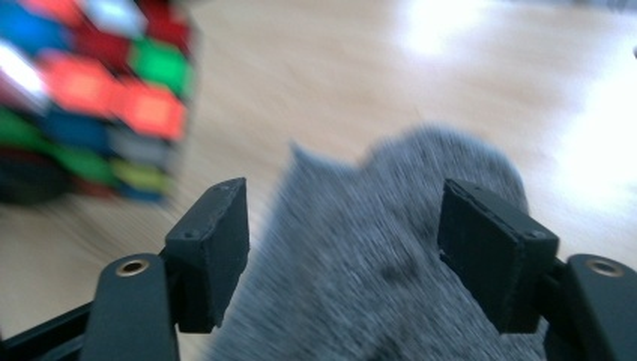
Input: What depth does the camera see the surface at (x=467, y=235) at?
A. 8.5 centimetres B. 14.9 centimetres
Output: A
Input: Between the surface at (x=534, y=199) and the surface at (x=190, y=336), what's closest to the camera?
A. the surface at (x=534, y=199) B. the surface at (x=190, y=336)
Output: B
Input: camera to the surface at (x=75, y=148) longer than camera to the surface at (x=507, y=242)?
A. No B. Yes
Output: B
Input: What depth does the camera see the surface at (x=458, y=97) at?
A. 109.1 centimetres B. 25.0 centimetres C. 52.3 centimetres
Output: B
